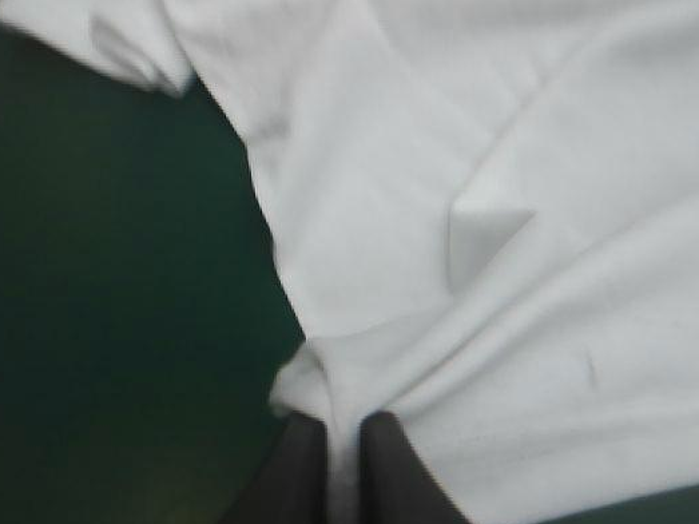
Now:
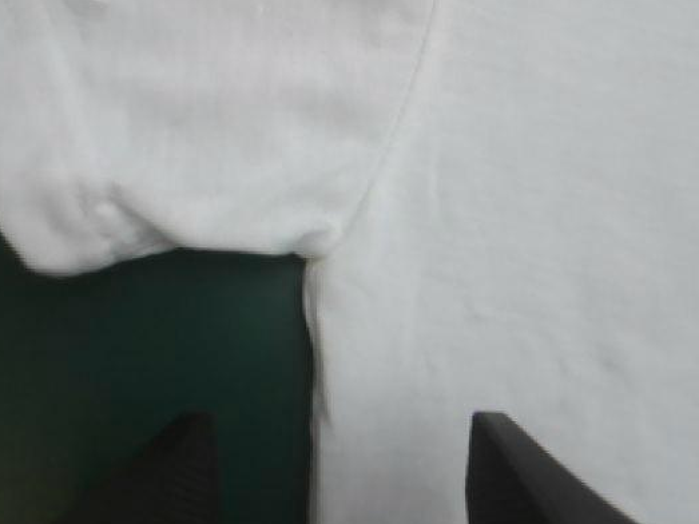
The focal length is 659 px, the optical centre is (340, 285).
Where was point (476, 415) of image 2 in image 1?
on the gripper
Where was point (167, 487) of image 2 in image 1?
on the gripper
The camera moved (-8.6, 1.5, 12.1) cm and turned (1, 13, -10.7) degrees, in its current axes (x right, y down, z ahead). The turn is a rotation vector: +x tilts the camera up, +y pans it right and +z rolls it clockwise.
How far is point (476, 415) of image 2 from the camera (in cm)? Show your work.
Match in image 1: it moves with the camera, so can't triangulate
Depth ~ 11.5 cm
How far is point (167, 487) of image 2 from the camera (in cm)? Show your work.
Match in image 1: it moves with the camera, so can't triangulate
Depth ~ 9.1 cm
